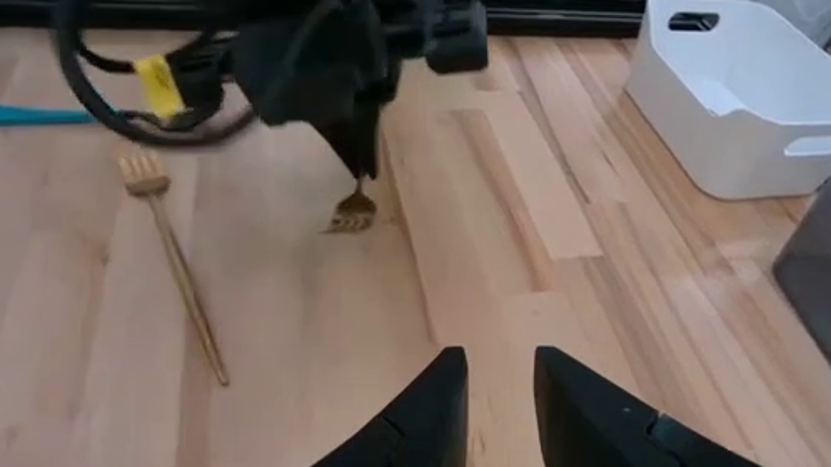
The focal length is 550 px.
1. hand lined up w/ the gold utensil at (354,210) to within 40 millimetres? Yes or no?
No
2. Does the end effector need a leftward or rightward shift to align with the gold handle at (181,269)?
left
3. fingertips to the gold handle at (181,269), forward component along the tool axis only in millimeters? Just the number.
204
